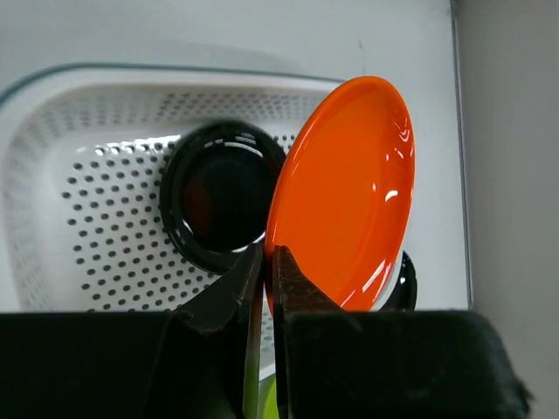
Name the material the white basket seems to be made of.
White plastic
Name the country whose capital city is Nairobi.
Nairobi is the capital of Kenya.
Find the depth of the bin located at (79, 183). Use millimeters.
269
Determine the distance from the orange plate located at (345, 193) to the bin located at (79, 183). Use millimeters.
209
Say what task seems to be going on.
The gripper seems to be moving an orange dish into or out of a white basket.
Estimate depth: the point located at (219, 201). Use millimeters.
322
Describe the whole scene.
A dark gripper holds a shiny orange dish by its edge above a white surface. Below it is a white basket full of small holes, with a glossy black round dish inside. A bit of bright green shows near the bottom, between the gripper's fingers.
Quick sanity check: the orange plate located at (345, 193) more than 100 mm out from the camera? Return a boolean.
True
